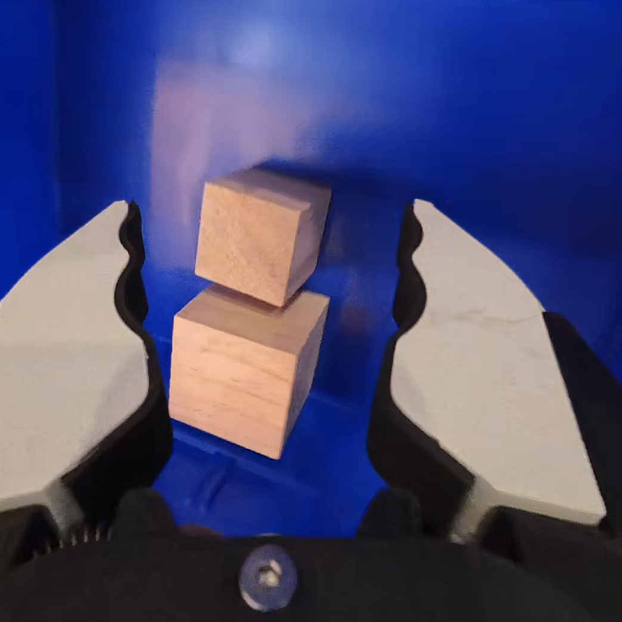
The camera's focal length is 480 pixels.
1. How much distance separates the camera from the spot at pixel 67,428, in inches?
2.7 in.
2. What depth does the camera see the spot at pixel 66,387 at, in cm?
7.3 cm.
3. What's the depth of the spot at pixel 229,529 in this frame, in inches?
7.4 in.
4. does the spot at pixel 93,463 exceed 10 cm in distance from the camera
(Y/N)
N.
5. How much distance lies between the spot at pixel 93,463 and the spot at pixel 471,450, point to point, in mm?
51 mm.
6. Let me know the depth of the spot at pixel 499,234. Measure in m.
0.184 m.
